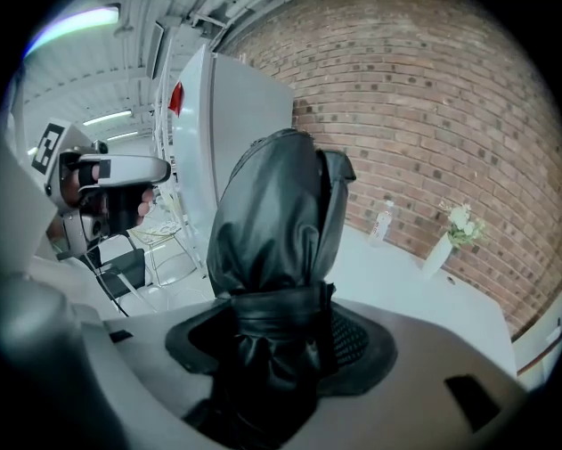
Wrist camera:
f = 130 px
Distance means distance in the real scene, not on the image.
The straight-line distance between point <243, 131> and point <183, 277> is one hundred thirty-eight centimetres.
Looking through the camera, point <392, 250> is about fifty-four centimetres away.
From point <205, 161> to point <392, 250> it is ninety centimetres.
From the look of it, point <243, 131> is forty-nine centimetres from the camera.
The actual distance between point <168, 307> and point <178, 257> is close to sixty-five centimetres.
